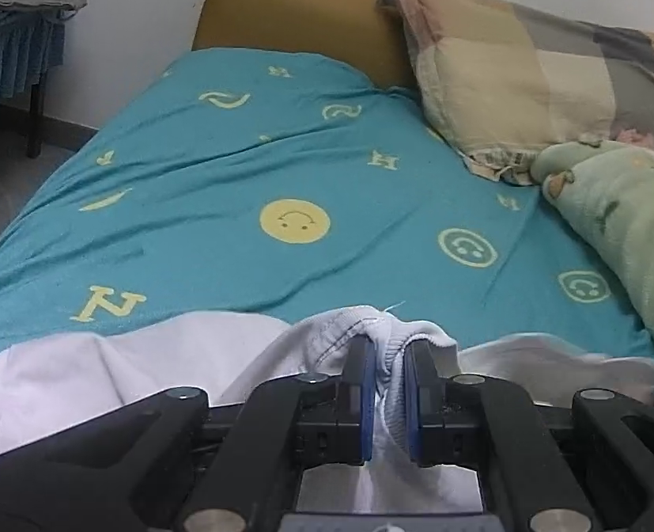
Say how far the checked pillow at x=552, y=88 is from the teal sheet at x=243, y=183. 0.632 m
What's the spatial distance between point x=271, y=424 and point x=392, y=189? 0.624 m
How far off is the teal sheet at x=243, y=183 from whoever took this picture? 0.599 m
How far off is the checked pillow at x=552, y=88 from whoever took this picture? 0.945 m
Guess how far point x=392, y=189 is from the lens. 0.696 m
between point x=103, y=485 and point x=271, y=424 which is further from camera point x=271, y=424
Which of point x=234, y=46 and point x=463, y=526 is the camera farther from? point x=234, y=46
